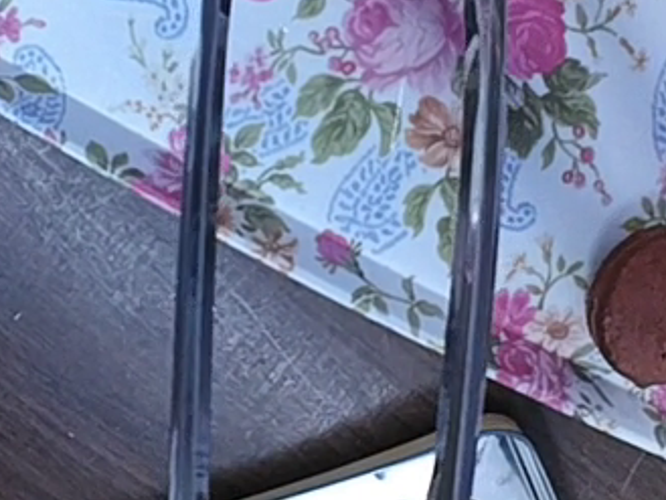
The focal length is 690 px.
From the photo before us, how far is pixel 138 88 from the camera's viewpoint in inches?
6.97

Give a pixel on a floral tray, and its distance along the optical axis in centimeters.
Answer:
(333, 130), 17.8 centimeters

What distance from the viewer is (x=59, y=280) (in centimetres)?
19.5

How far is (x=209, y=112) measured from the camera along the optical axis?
8.5 cm

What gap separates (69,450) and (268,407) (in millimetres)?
70

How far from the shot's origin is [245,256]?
7.53 inches

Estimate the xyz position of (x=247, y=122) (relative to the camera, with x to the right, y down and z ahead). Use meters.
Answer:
(-0.022, -0.034, 0.179)

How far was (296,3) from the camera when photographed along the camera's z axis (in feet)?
0.557

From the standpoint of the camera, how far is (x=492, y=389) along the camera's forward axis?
0.656 feet

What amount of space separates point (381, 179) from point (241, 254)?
0.044m

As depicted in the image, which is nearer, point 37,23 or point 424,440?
point 37,23

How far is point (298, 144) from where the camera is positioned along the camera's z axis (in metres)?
0.180

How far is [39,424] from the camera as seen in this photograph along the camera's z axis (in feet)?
0.681

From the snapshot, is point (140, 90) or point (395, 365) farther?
point (395, 365)

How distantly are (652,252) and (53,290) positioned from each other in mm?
170

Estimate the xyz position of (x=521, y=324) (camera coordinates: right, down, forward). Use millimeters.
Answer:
(54, 22, 191)

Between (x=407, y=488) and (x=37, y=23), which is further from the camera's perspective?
(x=407, y=488)

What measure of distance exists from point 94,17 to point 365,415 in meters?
0.139
